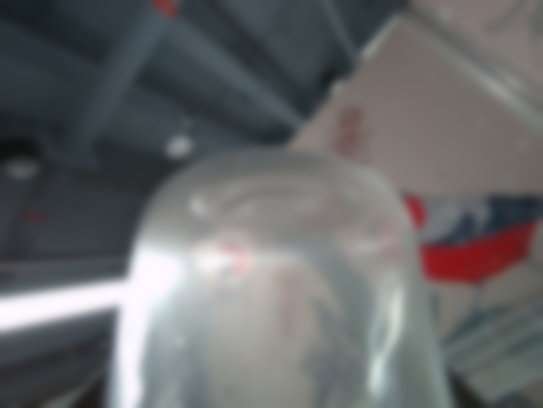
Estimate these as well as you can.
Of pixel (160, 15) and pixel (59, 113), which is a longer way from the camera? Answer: Pixel (59, 113)
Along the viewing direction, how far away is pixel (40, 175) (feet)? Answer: 6.2 feet
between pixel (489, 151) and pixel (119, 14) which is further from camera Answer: Pixel (119, 14)
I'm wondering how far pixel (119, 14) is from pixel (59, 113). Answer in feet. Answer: 2.3 feet
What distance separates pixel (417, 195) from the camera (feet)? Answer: 2.0 feet
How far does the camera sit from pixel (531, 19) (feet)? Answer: 1.3 feet
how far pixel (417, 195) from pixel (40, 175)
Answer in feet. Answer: 7.5 feet
